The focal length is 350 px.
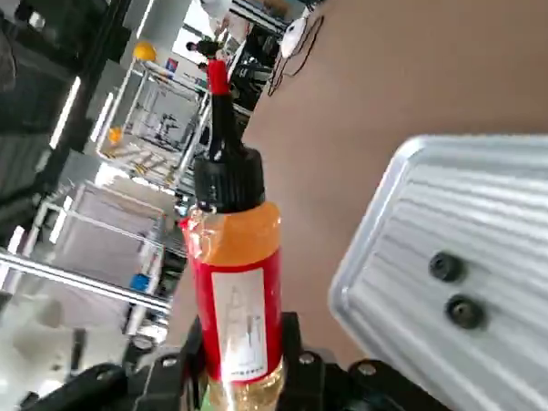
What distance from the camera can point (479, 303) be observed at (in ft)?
0.773

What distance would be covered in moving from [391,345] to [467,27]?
0.328 meters

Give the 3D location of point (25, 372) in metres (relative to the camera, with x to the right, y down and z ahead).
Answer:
(-0.441, 0.297, 0.618)

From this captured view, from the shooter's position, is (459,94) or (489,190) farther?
(459,94)

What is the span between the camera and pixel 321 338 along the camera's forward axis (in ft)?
1.266

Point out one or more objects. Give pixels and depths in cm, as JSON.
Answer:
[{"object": "oil bottle", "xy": [238, 293], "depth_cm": 11.0}]

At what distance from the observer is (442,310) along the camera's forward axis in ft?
0.848

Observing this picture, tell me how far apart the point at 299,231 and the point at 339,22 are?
0.523 m

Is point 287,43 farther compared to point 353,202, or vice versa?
point 287,43

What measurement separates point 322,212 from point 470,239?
0.251 meters

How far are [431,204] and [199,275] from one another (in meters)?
0.258

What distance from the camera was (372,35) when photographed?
1.927ft

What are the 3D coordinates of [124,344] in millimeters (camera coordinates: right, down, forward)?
(-315, 293, 733)

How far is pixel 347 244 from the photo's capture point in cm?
41.2

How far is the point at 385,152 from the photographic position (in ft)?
1.358

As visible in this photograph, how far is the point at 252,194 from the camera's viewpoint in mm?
106

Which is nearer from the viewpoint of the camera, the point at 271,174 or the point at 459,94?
the point at 459,94

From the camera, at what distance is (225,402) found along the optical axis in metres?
0.129
